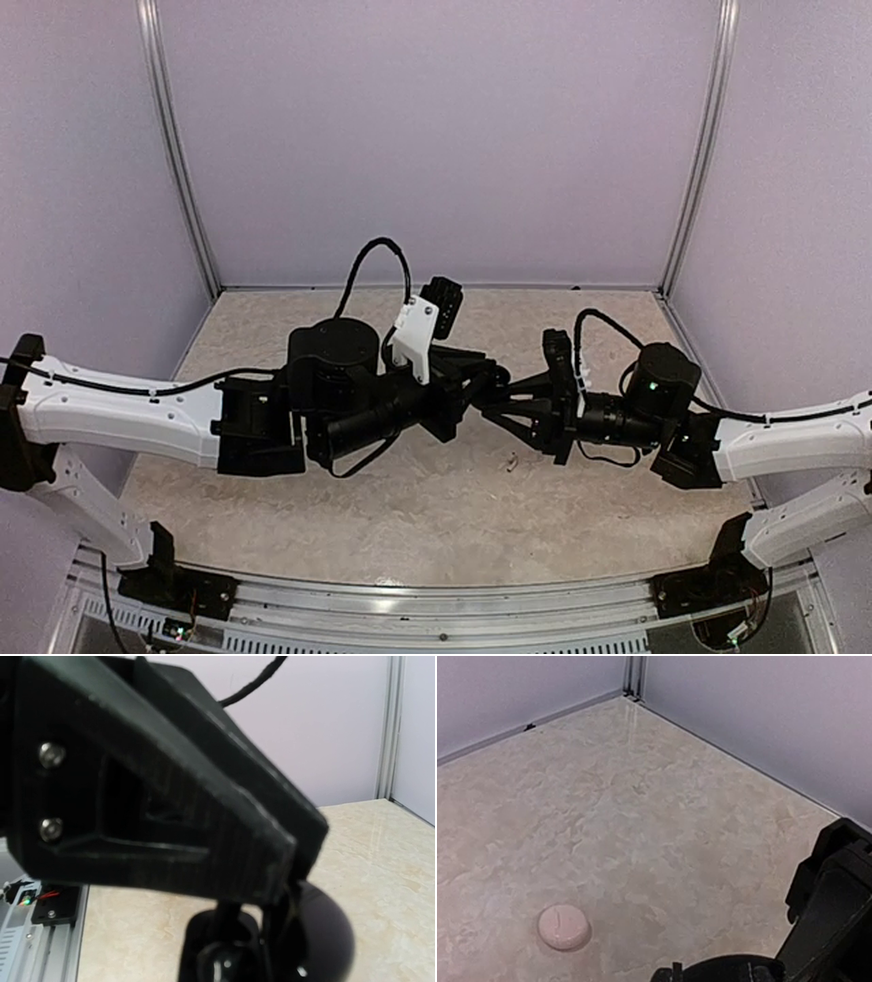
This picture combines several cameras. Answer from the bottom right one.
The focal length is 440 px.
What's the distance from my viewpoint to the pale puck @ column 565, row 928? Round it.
42 cm
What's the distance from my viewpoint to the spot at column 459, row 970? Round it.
38 cm
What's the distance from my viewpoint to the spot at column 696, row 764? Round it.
67 cm
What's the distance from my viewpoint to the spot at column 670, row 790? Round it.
62 cm
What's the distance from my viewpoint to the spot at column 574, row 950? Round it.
42 cm
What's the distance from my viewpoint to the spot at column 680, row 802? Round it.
60 cm
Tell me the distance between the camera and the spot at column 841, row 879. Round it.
15 cm
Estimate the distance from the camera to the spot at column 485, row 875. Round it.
48 cm
